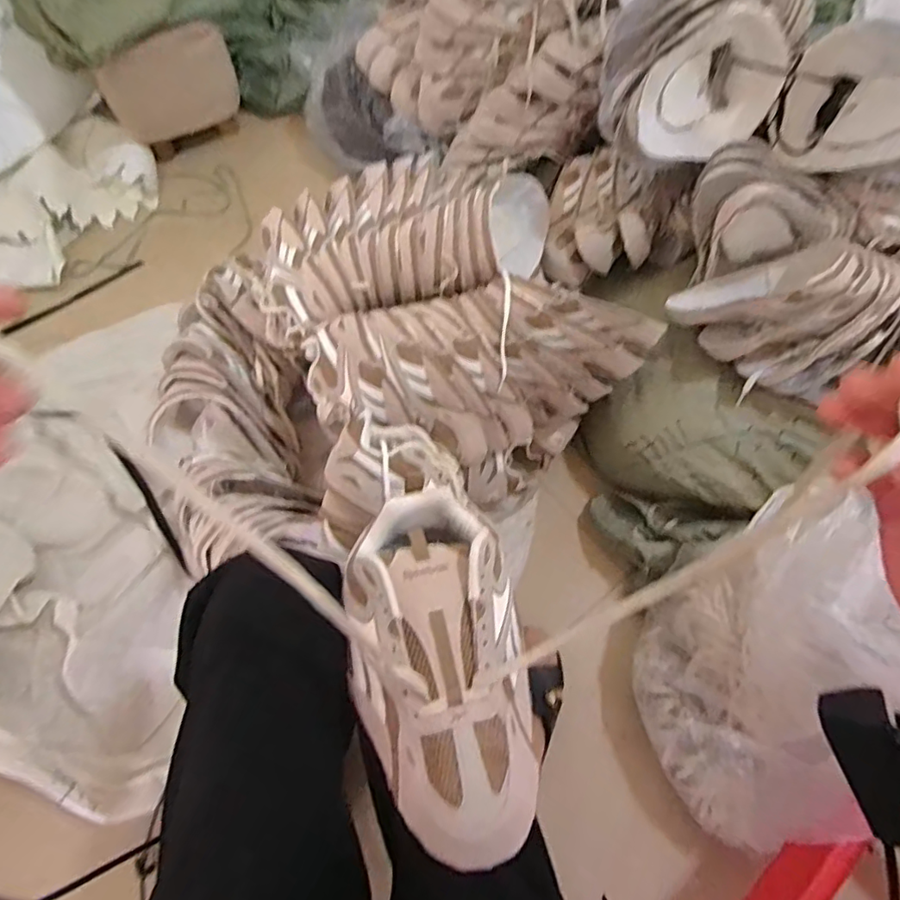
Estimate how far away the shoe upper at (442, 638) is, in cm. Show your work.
Opposite edges: (409, 494), (469, 872)
Physical size ≈ 27.7 cm
Apparent size = √((469 - 409)² + (872 - 494)²) = 383 px
Focal length ≈ 550 px
Depth = focal length × physical size / apparent size = 550 × 27.7 / 383 = 39.8 cm
